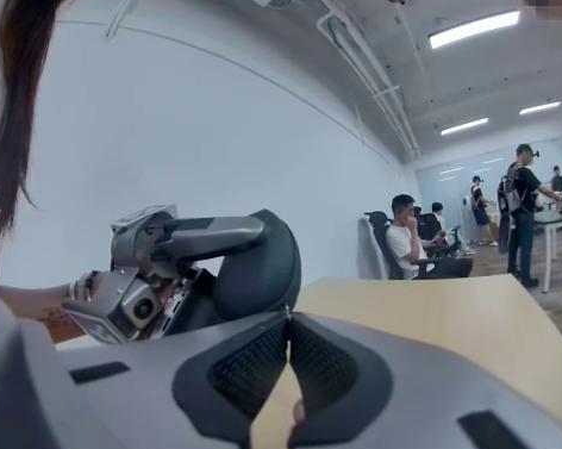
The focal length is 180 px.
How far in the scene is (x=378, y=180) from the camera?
2.248 metres

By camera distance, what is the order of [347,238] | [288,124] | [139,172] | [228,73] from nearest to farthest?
[139,172]
[228,73]
[288,124]
[347,238]

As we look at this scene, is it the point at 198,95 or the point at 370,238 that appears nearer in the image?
the point at 198,95

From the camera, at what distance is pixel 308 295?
839 millimetres

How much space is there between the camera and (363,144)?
2.112 metres

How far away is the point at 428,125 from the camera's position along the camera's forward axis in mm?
3561

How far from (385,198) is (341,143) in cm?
121.8

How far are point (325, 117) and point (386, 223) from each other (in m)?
1.186

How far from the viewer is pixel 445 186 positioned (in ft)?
11.154

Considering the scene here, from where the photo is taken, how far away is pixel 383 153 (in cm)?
278.2

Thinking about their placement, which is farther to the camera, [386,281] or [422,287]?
[386,281]

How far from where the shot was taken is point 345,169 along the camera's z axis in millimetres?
1606

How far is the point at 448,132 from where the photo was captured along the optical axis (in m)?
2.822

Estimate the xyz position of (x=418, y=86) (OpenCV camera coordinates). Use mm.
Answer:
(2811, -2877, 2551)

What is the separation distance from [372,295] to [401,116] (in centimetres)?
320.0

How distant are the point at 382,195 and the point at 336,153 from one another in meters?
1.192

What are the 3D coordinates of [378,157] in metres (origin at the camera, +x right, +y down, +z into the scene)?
(1.498, -1.038, 2.461)
